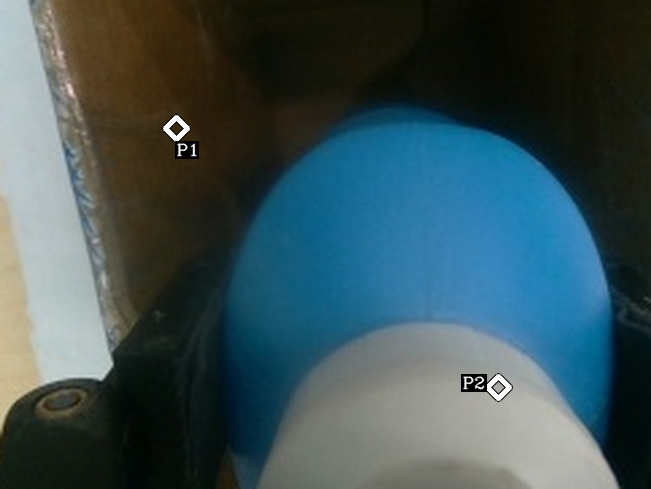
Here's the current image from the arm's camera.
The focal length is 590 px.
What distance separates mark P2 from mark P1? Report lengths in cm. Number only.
10.1

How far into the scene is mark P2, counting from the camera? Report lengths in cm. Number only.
6.0

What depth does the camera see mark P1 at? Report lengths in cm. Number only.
13.5

